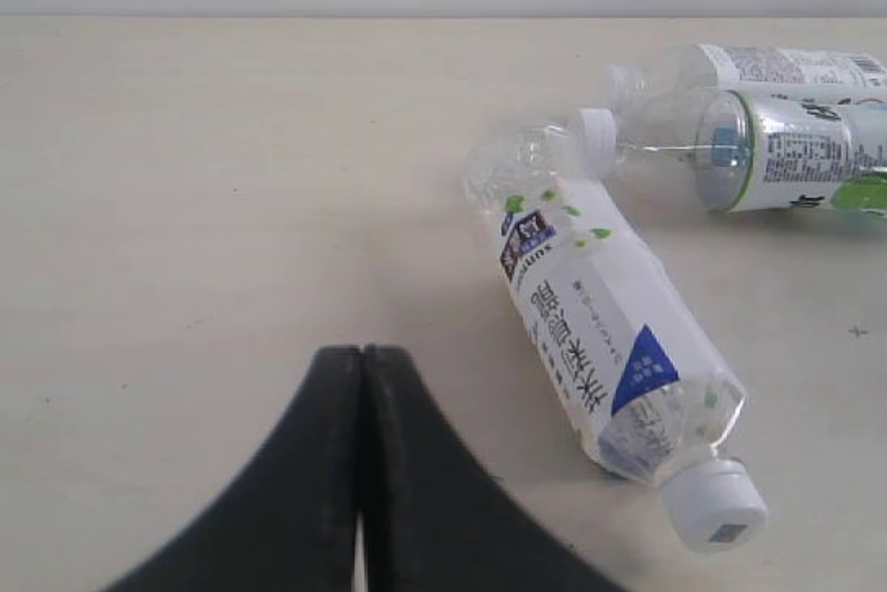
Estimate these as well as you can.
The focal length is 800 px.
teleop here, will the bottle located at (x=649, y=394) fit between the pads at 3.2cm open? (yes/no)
No.

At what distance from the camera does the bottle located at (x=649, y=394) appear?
Approximately 11.7in.

